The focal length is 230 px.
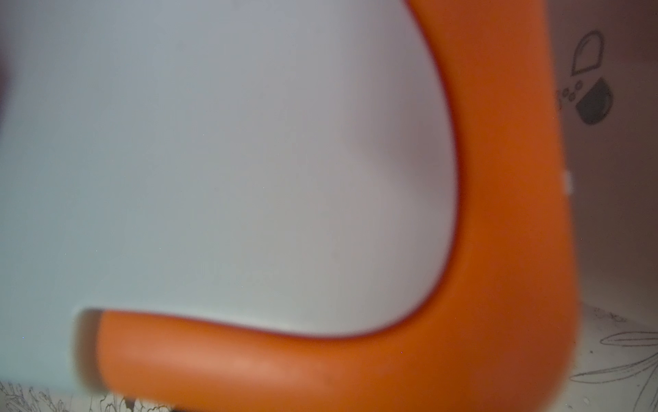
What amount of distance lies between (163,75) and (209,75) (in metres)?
0.011

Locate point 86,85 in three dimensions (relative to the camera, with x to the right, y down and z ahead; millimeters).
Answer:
(-57, -26, 56)

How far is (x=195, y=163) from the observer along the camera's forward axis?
2.06 inches

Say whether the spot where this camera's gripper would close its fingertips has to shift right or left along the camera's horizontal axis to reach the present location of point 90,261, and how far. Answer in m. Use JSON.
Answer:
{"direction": "left", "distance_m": 0.055}

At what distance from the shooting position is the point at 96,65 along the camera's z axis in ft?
0.184

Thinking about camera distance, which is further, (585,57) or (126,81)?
(585,57)

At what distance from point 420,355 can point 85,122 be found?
103mm

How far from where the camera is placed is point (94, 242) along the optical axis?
0.175 ft

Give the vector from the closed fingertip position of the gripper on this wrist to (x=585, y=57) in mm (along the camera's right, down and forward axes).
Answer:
(123, -114, 13)

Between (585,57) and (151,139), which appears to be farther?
(585,57)

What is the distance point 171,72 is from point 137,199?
0.094ft

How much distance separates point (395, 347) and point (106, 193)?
8.4cm

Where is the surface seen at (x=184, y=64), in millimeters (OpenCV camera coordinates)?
(-33, -30, 54)

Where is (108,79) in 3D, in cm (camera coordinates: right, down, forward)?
(-5.2, -2.8, 5.6)

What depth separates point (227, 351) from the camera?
0.221ft

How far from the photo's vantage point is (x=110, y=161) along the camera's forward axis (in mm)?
54

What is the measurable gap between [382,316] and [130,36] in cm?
9.7

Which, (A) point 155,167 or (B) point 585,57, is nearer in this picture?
(A) point 155,167

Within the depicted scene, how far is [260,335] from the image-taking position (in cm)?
7.0

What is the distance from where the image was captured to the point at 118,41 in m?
0.055

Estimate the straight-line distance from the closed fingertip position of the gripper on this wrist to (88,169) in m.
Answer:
0.090

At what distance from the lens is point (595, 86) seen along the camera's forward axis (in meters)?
0.105

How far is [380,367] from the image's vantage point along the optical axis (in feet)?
0.214
